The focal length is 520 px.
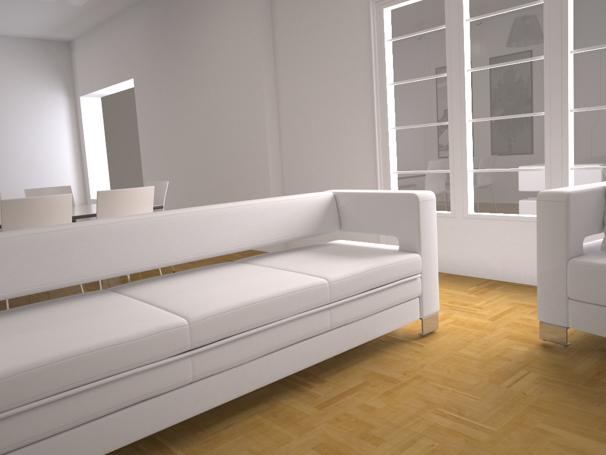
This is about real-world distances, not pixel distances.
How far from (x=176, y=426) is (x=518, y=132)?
3230 millimetres

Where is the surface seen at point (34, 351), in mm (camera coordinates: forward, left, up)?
(1705, 872, -439)

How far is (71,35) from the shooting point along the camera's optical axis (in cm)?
944

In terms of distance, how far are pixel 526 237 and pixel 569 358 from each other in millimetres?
1538

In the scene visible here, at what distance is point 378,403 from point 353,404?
11 centimetres

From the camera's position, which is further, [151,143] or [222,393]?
[151,143]

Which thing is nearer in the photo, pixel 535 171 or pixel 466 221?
pixel 535 171

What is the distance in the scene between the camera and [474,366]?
263 centimetres

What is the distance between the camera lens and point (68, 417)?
1.70m

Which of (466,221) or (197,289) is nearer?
(197,289)

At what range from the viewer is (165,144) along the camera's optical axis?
301 inches

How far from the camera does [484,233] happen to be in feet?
14.1

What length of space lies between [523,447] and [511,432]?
0.35 feet

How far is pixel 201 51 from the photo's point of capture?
21.9ft

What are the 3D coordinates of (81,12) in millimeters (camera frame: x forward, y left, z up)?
(8089, 3417, 3147)

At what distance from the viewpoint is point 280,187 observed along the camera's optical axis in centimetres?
609

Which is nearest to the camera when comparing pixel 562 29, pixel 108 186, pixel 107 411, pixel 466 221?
pixel 107 411

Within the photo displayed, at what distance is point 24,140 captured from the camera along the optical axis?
31.1 ft

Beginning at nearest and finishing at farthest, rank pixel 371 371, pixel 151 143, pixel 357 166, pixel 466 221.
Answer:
pixel 371 371 < pixel 466 221 < pixel 357 166 < pixel 151 143

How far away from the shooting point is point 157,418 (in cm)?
192

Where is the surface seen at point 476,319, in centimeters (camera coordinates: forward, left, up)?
(333, -110, -65)

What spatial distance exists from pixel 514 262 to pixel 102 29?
7673mm

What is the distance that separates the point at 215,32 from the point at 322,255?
4.37m
